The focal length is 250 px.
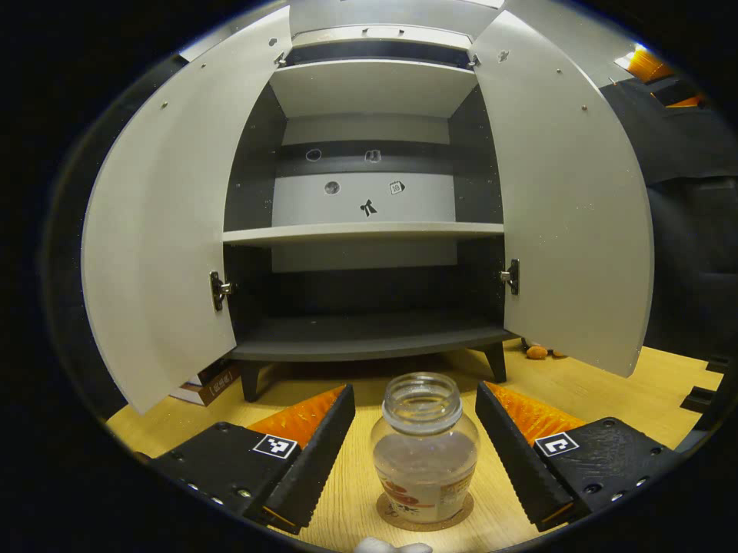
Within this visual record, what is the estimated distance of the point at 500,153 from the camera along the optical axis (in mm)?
341

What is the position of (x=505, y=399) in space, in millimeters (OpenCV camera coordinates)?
(72, 79, 105)

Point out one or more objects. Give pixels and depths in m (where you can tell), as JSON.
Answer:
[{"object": "round cork coaster", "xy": [427, 525]}, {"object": "book", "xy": [208, 376]}, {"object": "wooden tabletop", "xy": [662, 392]}, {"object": "bottle", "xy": [425, 447]}, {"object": "cabinet", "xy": [364, 230], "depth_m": 0.340}]

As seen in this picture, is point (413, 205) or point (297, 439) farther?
point (413, 205)

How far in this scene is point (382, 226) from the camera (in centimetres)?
34.0

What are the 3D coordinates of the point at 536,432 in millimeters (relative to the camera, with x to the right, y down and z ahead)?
(69, 79, 67)

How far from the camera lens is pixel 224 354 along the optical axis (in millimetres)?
298

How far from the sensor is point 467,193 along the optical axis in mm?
513

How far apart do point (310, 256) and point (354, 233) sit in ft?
0.85

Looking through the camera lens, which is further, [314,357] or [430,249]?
[430,249]

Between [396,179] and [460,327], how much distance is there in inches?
17.41

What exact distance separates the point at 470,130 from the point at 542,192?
319mm

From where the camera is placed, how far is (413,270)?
0.61 metres

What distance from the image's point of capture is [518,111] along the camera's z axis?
25.3cm

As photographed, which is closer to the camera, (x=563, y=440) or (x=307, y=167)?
(x=563, y=440)

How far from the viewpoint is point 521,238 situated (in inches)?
12.33

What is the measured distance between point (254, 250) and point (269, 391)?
31.8 cm

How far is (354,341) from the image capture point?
1.320 ft
